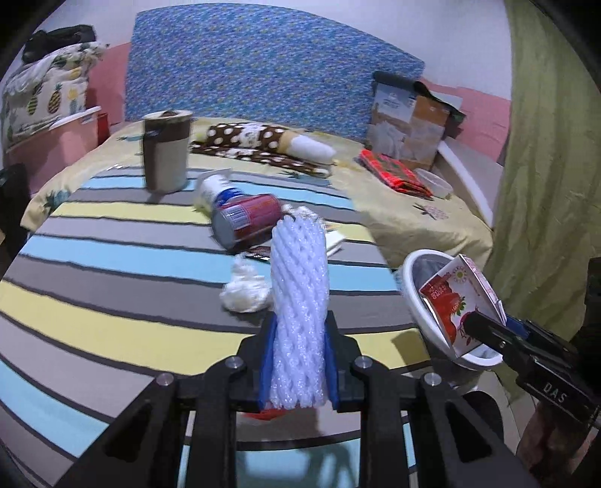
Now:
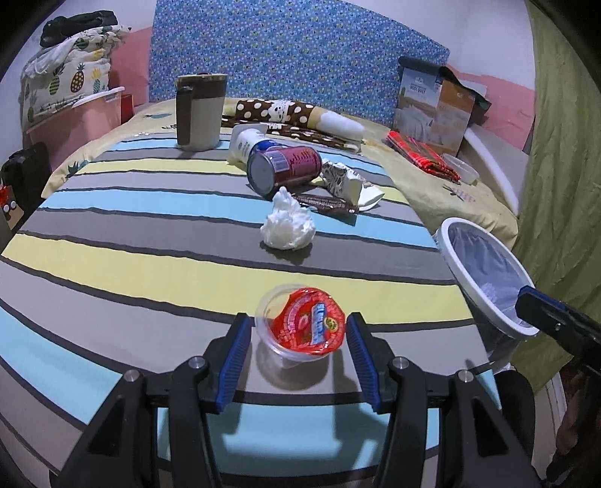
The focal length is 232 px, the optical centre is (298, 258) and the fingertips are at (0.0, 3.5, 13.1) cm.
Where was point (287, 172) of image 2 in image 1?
[248, 227]
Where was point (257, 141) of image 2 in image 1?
[221, 190]
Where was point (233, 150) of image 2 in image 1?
[198, 196]
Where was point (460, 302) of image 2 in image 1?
[417, 346]
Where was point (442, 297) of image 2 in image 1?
[397, 344]
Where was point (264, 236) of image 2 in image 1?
[225, 302]
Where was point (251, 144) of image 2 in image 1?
[215, 193]
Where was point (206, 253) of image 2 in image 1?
[176, 318]
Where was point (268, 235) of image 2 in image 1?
[229, 302]
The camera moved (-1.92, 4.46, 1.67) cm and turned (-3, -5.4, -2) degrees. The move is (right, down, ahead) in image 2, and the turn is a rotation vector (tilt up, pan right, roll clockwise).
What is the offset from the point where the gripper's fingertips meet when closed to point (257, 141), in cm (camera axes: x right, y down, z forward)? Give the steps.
Match in image 1: (221, 190)
Lens distortion: too large to triangulate
Depth by eye ≈ 27.1 cm
Right of the camera ≈ -5.2 cm
Down from the camera ≈ -15.2 cm
From the fingertips = (right, down, depth) − fingertips = (-5.2, -15.2, 27.1) − (0.0, 3.5, 13.1) = (-5.2, -18.7, 14.0) cm
If I closed now, would that point be between the fingertips? no
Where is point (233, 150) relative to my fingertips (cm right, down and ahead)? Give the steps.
Match in image 1: (198, 196)
Lens distortion: too large to triangulate
Depth by eye ≈ 29.3 cm
Right of the camera ≈ -9.1 cm
Down from the camera ≈ -15.3 cm
From the fingertips = (right, down, depth) − fingertips = (-9.1, -15.3, 29.3) − (0.0, 3.5, 13.1) = (-9.1, -18.8, 16.2) cm
If I closed now, would that point be between the fingertips? no
